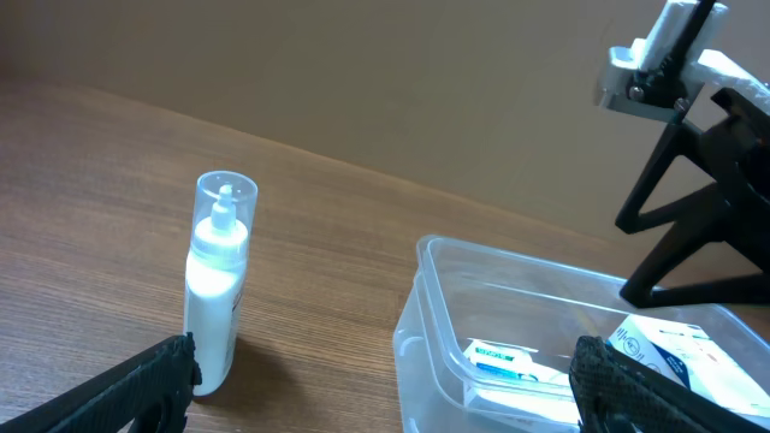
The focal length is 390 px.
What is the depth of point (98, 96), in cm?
52.4
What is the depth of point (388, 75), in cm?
53.8
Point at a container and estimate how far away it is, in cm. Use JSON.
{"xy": [520, 301], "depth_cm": 34.3}
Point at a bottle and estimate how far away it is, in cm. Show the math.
Pixel: (225, 194)
Endpoints: (185, 279), (242, 287)
Size in the image = √((242 − 185)² + (287 − 279)²) = 58 px
True size ≈ 2.8 cm
Distance = focal length × true size / size in the image = 390 × 2.8 / 58 = 18.8 cm
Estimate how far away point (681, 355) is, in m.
0.310
